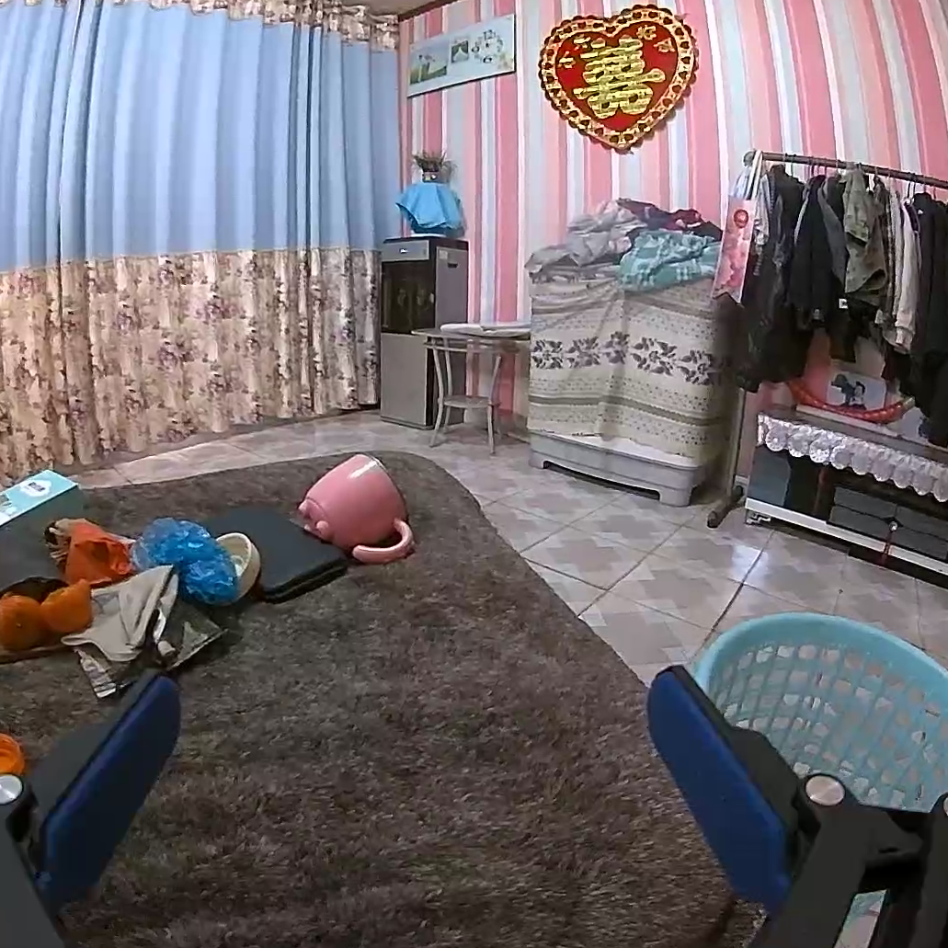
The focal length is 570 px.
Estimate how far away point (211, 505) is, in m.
0.56
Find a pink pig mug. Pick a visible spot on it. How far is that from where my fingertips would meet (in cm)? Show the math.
Where the fingertips would meet: pixel (415, 661), depth ≈ 12.9 cm
Pink pig mug: pixel (350, 508), depth ≈ 46.9 cm
Forward = object depth - fingertip depth = 46.9 - 12.9 = 34.0 cm
Right of the fingertips ≈ -5.1 cm
Down from the fingertips ≈ -3.3 cm
Distance = √(forward² + right² + down²) = √(34.0² + (-5.1)² + (-3.3)²) = 34.5 cm
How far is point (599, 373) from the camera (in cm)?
202.7
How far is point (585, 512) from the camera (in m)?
1.91
